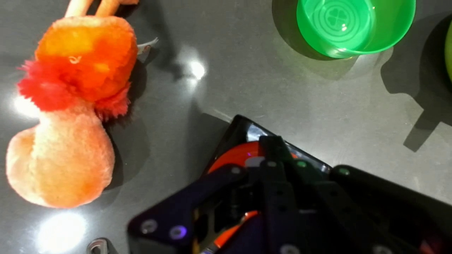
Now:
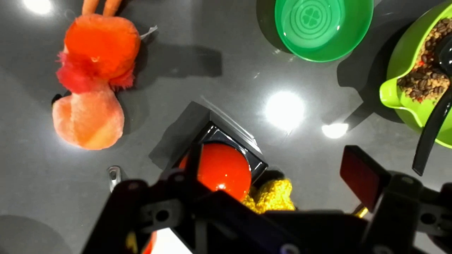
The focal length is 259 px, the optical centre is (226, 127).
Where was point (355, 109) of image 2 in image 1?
[416, 120]
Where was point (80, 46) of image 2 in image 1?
[55, 49]
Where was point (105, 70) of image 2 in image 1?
[88, 83]
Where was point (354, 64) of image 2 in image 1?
[399, 66]
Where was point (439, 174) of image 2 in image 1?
out of view
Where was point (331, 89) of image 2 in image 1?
[379, 98]
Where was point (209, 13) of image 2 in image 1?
[219, 24]
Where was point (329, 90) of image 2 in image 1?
[378, 99]
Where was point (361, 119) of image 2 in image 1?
[428, 133]
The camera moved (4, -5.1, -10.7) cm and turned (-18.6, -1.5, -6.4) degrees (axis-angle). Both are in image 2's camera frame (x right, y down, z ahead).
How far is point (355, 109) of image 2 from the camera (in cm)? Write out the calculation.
Match in image 1: (416, 120)
Lens distortion: small
Without the rotation = (416, 120) rotated by (18.6, 1.5, 6.4) degrees = (441, 55)
Parallax in x = 441 − 355 = 86 px
Pixels from centre = 441 − 226 = 215 px
Depth = (focal length × move right − pixels from centre × move ahead) ÷ parallax = (259 × 4 − 215 × (-10.7)) ÷ 86 = (1036 − (-2300.5)) ÷ 86 = 3336.5 ÷ 86 = 38.8 cm
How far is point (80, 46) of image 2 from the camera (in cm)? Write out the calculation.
Match in image 1: (55, 49)
Lens distortion: small
Without the rotation = (55, 49) rotated by (18.6, 1.5, 6.4) degrees = (50, -77)
Parallax in y = -77 − 46 = -123 px
Pixels from centre = -77 − 127 = -204 px
Depth = (focal length × move down − pixels from centre × move ahead) ÷ parallax = (259 × (-5.1) − (-204) × (-10.7)) ÷ (-123) = (-1320.9 − 2182.8) ÷ (-123) = -3503.7 ÷ (-123) = 28.5 cm
